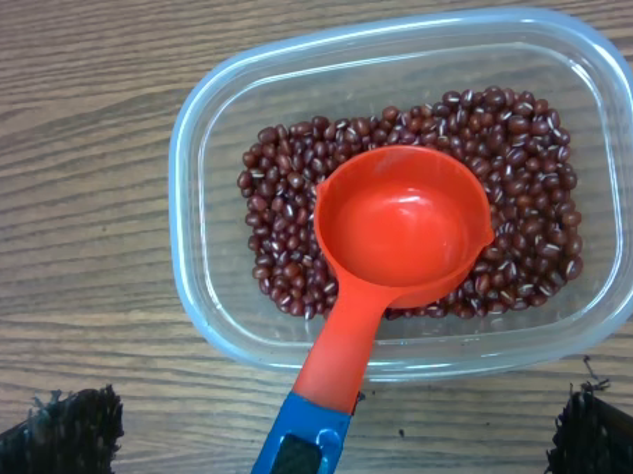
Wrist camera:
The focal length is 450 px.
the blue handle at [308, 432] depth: 133 millimetres
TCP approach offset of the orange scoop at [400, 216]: 101 millimetres
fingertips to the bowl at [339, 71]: left: 2 millimetres, then up: 62 millimetres, then forward: 104 millimetres
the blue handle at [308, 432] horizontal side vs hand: left
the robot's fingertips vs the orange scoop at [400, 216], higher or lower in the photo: lower
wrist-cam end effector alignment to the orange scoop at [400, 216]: right: 23 millimetres, then up: 7 millimetres
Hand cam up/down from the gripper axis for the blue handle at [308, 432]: down
